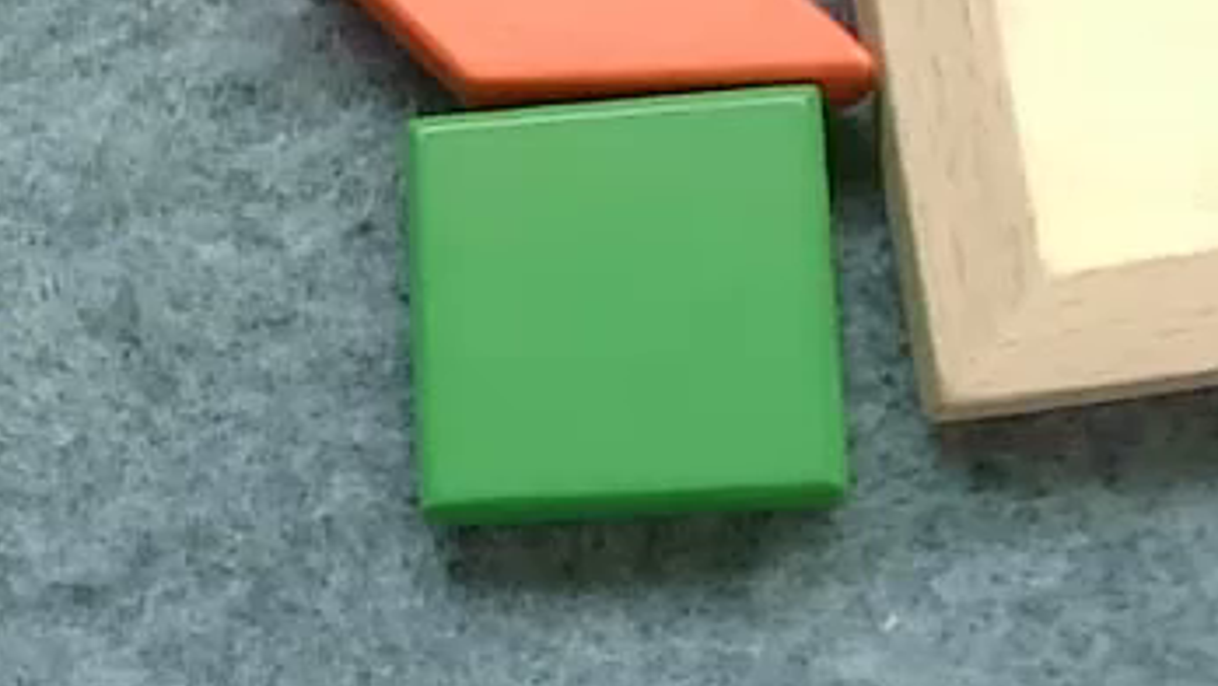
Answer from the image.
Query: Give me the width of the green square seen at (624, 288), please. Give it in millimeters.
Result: roughly 34 millimeters
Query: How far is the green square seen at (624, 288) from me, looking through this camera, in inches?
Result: Close to 5.1 inches.
